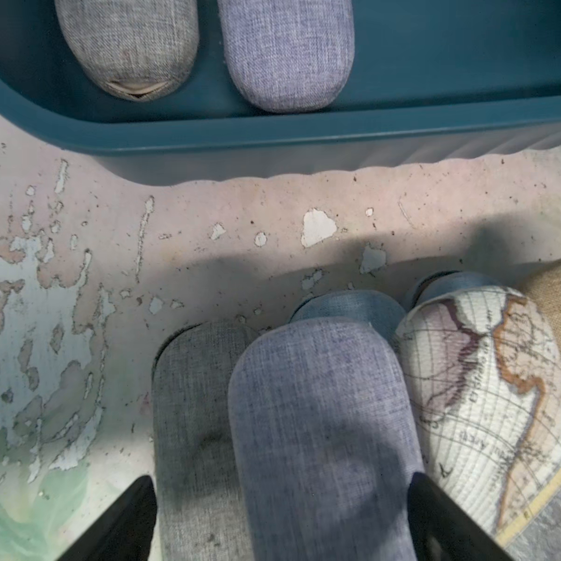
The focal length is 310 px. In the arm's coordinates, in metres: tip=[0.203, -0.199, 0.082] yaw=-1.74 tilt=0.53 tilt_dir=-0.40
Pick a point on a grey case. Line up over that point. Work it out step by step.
Grey case: pixel (197, 413)
Going straight down, the gripper lands at: (282, 476)
Gap right in the image: about -0.031 m
Gap up in the image: about 0.007 m
Image right, in the arm's axes = (cos(yaw), sin(yaw)) = (cos(-1.74), sin(-1.74)) = (-0.168, -0.986)
Image up, in the arm's axes = (-sin(yaw), cos(yaw)) = (0.986, -0.168)
Move = gap right * image right + gap up * image up = -0.031 * (-0.168, -0.986) + 0.007 * (0.986, -0.168) = (0.012, 0.029) m
New position = tip + move = (0.203, -0.199) + (0.012, 0.029) = (0.215, -0.170) m
Length of the move = sqrt(0.012^2 + 0.029^2) = 0.031 m
Lined up before moving (within 0.02 m)? 0.031 >= 0.02, so no
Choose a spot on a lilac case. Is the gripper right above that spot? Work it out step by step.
Lilac case: pixel (322, 413)
Going straight down, the gripper lands at: (282, 476)
Gap right in the image: about 0.011 m
Gap up in the image: about 0.018 m
Image right, in the arm's axes = (cos(yaw), sin(yaw)) = (cos(-1.74), sin(-1.74)) = (-0.168, -0.986)
Image up, in the arm's axes = (-sin(yaw), cos(yaw)) = (0.986, -0.168)
Move = gap right * image right + gap up * image up = 0.011 * (-0.168, -0.986) + 0.018 * (0.986, -0.168) = (0.016, -0.014) m
New position = tip + move = (0.203, -0.199) + (0.016, -0.014) = (0.219, -0.213) m
Length of the move = sqrt(0.016^2 + (-0.014)^2) = 0.021 m
Lined up (within 0.02 m)? 0.021 >= 0.02, so no
